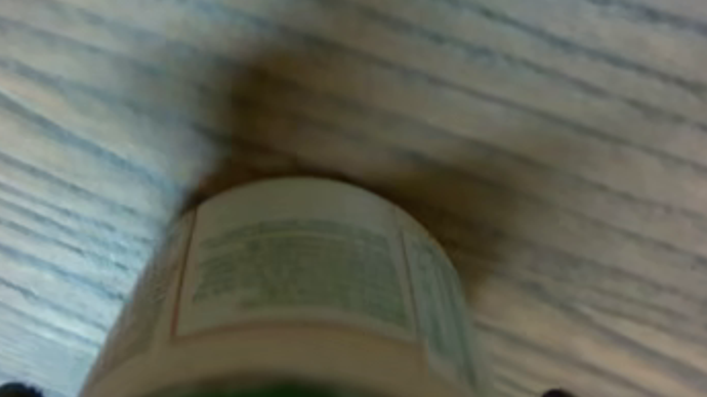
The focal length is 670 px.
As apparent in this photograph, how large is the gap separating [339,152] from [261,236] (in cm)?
2.9

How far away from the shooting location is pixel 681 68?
0.401 feet

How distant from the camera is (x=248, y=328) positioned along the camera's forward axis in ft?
0.280

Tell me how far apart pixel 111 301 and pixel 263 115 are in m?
0.056

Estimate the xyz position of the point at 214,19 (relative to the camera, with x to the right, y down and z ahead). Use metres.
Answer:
(-0.025, -0.032, 0.117)

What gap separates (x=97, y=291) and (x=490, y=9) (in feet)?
0.326

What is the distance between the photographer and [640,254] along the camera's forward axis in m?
0.139

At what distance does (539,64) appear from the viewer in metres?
0.122

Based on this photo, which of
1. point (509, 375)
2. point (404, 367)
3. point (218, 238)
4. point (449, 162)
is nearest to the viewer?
point (404, 367)

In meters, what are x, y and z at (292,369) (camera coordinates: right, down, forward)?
(-0.008, 0.020, 0.079)

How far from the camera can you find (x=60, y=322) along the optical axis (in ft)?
0.477

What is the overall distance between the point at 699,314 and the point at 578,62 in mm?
62

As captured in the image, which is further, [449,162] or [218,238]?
[449,162]

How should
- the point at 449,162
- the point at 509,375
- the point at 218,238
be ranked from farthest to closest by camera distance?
the point at 509,375 > the point at 449,162 > the point at 218,238

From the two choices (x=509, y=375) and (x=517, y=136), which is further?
(x=509, y=375)

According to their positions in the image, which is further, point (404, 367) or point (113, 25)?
point (113, 25)

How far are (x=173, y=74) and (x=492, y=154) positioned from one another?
6.2cm

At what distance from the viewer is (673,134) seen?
128 mm

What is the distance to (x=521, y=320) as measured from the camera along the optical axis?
0.146m

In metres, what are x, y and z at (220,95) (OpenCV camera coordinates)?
(-0.025, -0.019, 0.123)

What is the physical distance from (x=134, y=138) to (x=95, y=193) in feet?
0.051

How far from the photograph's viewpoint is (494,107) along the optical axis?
0.410 ft

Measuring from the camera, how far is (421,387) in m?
0.085
